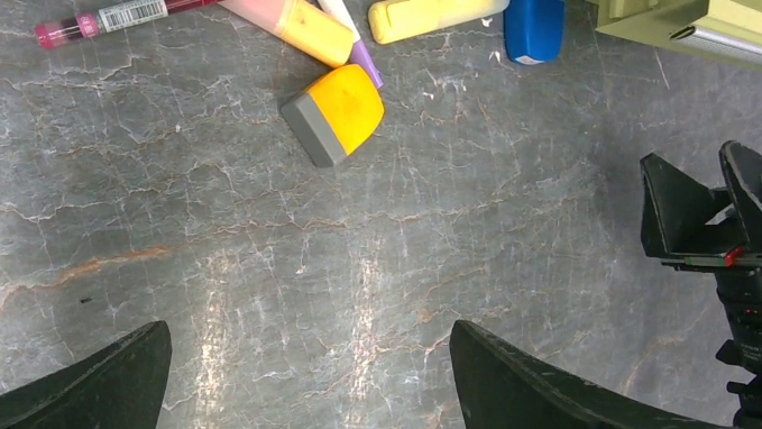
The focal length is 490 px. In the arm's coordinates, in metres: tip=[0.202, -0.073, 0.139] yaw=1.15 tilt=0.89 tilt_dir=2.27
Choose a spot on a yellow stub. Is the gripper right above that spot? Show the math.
Yellow stub: pixel (342, 92)
Spot straight below the gripper: (196, 283)
Error right in the picture ≈ 0.080 m
Error up in the picture ≈ 0.105 m
Picture right, in the arm's axes = (cos(yaw), sin(yaw)) = (cos(1.15), sin(1.15)) = (0.408, 0.913)
Picture up, in the arm's axes = (-sin(yaw), cos(yaw)) = (-0.913, 0.408)
Move = error right × picture right + error up × picture up = 0.080 × (0.408, 0.913) + 0.105 × (-0.913, 0.408) = (-0.063, 0.116) m
New position = tip + move = (0.202, -0.073) + (-0.063, 0.116) = (0.139, 0.043) m
Distance to move = √((-0.063)² + 0.116²) = 0.132 m
Lined up (within 0.02 m)? 0.132 ≥ 0.02, so no
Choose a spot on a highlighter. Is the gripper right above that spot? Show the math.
Highlighter: pixel (327, 42)
Spot straight below the gripper: (196, 283)
Error right in the picture ≈ 0.072 m
Error up in the picture ≈ 0.132 m
Picture right, in the arm's axes = (cos(yaw), sin(yaw)) = (cos(1.15), sin(1.15)) = (0.408, 0.913)
Picture up, in the arm's axes = (-sin(yaw), cos(yaw)) = (-0.913, 0.408)
Move = error right × picture right + error up × picture up = 0.072 × (0.408, 0.913) + 0.132 × (-0.913, 0.408) = (-0.091, 0.120) m
New position = tip + move = (0.202, -0.073) + (-0.091, 0.120) = (0.111, 0.047) m
Distance to move = √((-0.091)² + 0.120²) = 0.151 m
Lined up (within 0.02 m)? 0.151 ≥ 0.02, so no
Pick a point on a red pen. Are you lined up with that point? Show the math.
Red pen: pixel (79, 27)
Spot straight below the gripper: (196, 283)
Error right in the picture ≈ -0.053 m
Error up in the picture ≈ 0.121 m
Picture right, in the arm's axes = (cos(yaw), sin(yaw)) = (cos(1.15), sin(1.15)) = (0.408, 0.913)
Picture up, in the arm's axes = (-sin(yaw), cos(yaw)) = (-0.913, 0.408)
Move = error right × picture right + error up × picture up = -0.053 × (0.408, 0.913) + 0.121 × (-0.913, 0.408) = (-0.132, 0.001) m
New position = tip + move = (0.202, -0.073) + (-0.132, 0.001) = (0.070, -0.072) m
Distance to move = √((-0.132)² + 0.001²) = 0.132 m
Lined up (within 0.02 m)? 0.132 ≥ 0.02, so no
